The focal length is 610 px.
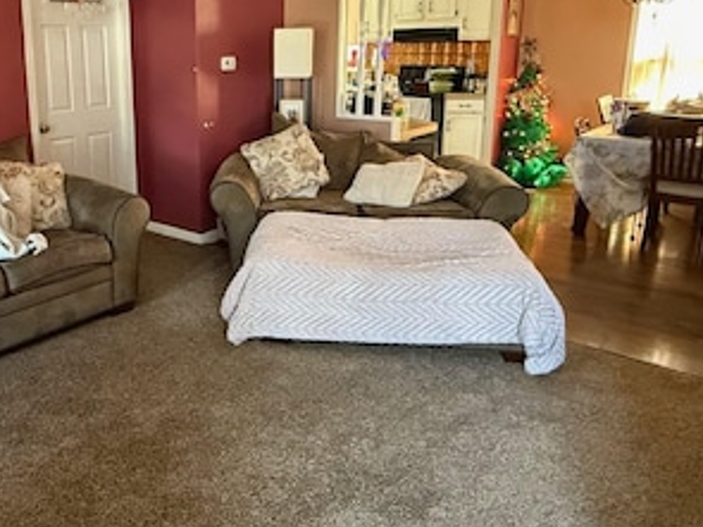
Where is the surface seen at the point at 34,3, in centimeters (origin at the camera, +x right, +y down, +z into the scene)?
(-203, -167, 338)

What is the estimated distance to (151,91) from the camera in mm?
4103

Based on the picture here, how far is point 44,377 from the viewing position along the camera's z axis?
8.19 feet

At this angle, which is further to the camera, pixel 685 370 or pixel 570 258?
pixel 570 258

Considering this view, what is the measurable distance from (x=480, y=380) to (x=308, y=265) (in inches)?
33.6

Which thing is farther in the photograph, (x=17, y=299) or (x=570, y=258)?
(x=570, y=258)

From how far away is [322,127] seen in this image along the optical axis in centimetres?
476

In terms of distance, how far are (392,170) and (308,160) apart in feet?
1.81

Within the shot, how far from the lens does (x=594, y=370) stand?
3.02 m

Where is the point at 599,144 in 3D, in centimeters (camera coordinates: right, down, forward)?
(164, -88, 466)

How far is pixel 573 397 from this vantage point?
280cm

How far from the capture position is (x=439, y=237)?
128 inches

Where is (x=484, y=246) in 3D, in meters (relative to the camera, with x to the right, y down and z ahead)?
(0.59, -0.11, 3.19)

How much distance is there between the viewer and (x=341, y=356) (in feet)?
9.58

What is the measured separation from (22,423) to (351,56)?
11.4ft

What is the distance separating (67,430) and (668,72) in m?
7.20

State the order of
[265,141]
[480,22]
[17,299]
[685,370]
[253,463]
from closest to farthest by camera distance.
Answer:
[253,463] < [17,299] < [685,370] < [265,141] < [480,22]

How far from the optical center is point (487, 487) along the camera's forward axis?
2.23 meters

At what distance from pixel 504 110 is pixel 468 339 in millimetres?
4504

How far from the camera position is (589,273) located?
13.8 ft

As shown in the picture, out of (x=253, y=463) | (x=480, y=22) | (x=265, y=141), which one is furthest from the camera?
(x=480, y=22)

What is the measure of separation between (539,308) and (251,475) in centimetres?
142

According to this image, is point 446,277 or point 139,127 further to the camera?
point 139,127
